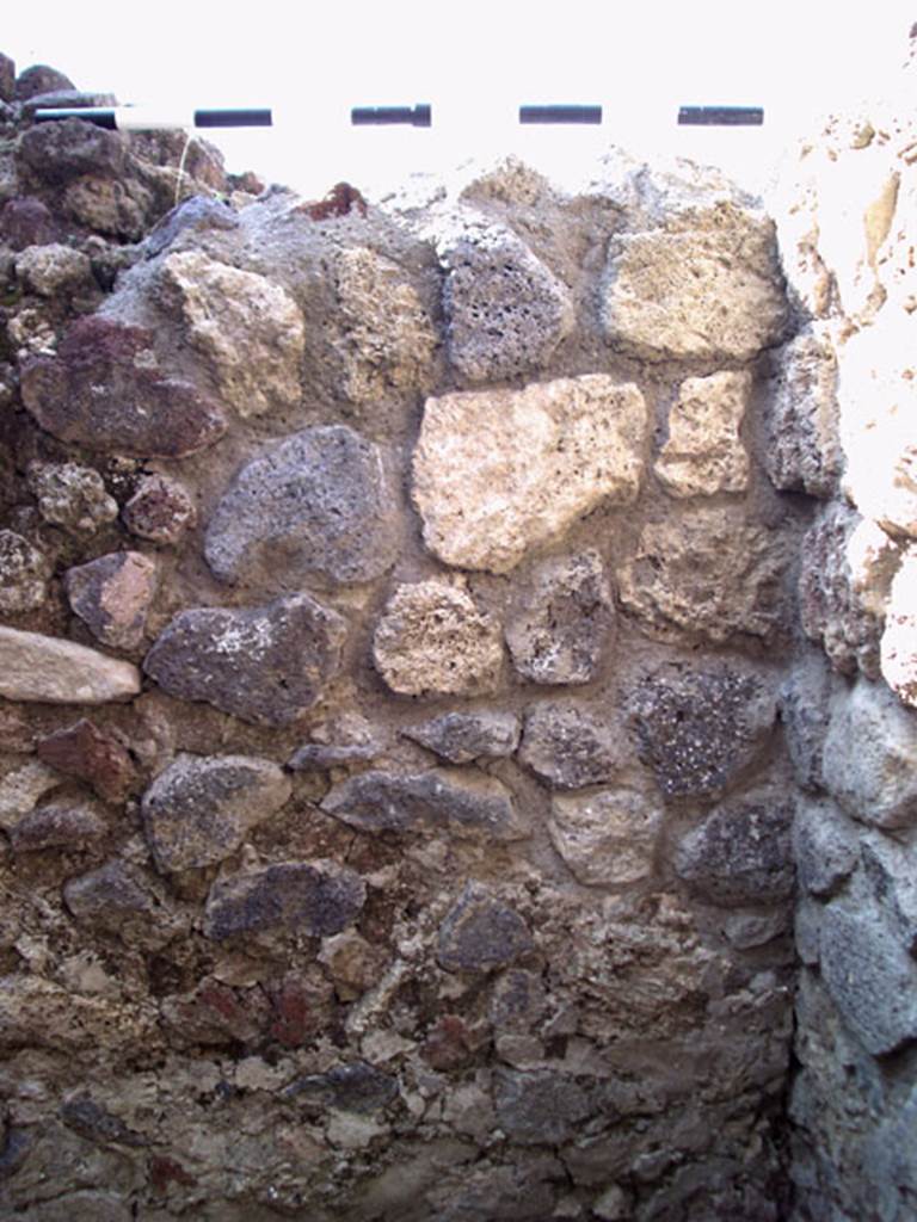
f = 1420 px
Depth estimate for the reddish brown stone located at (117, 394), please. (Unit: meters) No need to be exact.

1.7

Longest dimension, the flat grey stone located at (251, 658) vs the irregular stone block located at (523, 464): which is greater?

irregular stone block

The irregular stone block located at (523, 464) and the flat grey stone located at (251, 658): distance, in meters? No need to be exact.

0.4

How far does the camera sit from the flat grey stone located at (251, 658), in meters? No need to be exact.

1.7

